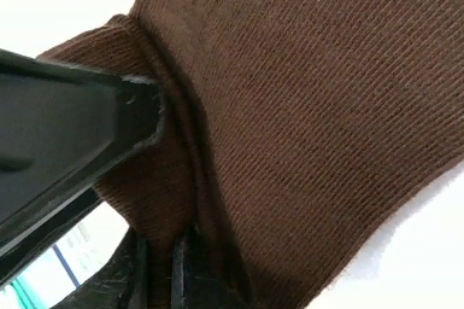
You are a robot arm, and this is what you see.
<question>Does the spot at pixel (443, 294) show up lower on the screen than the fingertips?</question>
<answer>Yes.</answer>
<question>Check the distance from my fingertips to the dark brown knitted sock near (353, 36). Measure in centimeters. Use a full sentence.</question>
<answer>The straight-line distance between the gripper tips and the dark brown knitted sock near (353, 36) is 8.7 centimeters.</answer>
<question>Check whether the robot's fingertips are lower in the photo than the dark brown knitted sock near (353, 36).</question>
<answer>Yes.</answer>
